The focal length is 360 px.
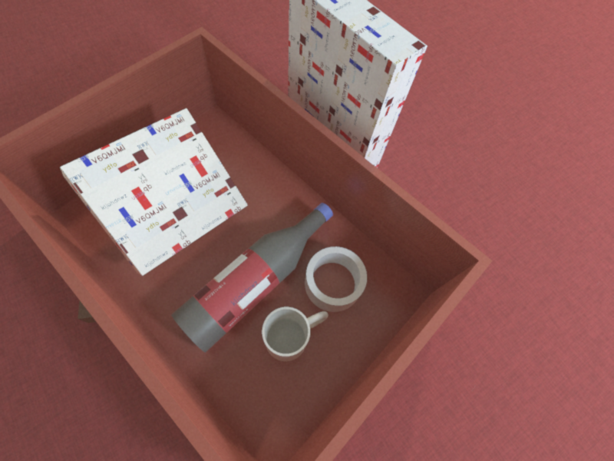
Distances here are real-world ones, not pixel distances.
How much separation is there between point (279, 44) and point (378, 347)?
0.719 m

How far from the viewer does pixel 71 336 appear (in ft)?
1.835

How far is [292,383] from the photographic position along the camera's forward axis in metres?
0.547

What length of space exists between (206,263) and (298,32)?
39.9 cm

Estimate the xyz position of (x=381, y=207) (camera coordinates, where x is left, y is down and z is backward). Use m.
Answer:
(-0.116, -0.036, -0.555)

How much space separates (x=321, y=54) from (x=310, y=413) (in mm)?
533

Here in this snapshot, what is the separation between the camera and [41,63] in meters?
0.790

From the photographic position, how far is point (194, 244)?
631mm

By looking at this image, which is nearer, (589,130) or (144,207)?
(144,207)

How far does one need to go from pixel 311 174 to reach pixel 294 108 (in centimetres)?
13.4

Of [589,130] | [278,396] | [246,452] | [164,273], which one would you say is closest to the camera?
[246,452]

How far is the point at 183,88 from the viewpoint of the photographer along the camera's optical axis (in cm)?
66.9

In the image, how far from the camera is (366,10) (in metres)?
0.473

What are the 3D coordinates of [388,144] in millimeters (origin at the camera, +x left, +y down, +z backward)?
(-172, -180, -752)

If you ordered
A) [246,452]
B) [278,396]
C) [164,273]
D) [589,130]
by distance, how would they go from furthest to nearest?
[589,130] → [164,273] → [278,396] → [246,452]

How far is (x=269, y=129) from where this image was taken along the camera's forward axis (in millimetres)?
660

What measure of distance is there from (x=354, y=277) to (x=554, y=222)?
420 millimetres

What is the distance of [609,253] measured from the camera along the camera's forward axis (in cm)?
67.5

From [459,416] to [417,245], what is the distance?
0.267 meters

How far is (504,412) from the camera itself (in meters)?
0.551

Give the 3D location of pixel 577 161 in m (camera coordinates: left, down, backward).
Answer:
(-0.577, -0.147, -0.763)

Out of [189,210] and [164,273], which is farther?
[164,273]
